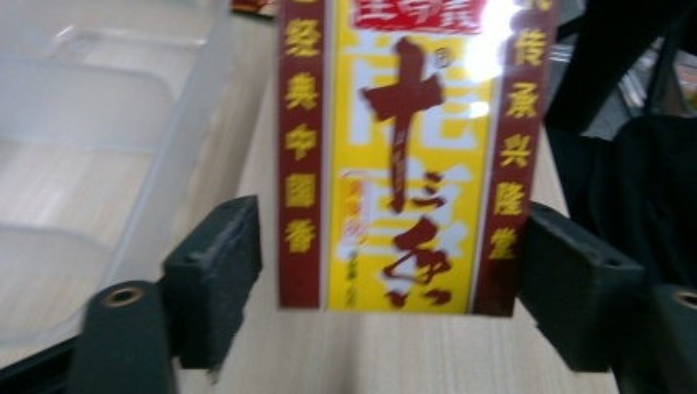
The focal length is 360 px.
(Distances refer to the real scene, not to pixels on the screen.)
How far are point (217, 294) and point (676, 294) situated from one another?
81mm

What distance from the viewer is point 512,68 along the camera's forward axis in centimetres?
7.6

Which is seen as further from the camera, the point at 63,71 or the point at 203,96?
the point at 203,96

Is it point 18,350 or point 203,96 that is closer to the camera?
point 18,350

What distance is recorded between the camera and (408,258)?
0.084 m

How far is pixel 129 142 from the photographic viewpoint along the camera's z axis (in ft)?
0.692

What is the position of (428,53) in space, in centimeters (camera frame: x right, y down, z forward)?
(1.7, -3.1, 7.6)

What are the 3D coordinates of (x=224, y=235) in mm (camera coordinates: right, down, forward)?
(-26, 8, 75)

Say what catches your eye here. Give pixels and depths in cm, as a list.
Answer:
- box (411,155): 8.0 cm

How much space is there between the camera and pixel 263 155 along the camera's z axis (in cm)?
22.3

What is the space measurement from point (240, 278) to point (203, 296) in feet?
0.053

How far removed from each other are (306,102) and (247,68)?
20.8 cm

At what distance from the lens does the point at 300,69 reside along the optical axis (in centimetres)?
7.8

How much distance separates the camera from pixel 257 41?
27.8cm

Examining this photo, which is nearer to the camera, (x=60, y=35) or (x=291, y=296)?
(x=291, y=296)

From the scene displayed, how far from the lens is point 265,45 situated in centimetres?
27.7

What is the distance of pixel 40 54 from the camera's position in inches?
9.80

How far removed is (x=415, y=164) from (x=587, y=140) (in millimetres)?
362
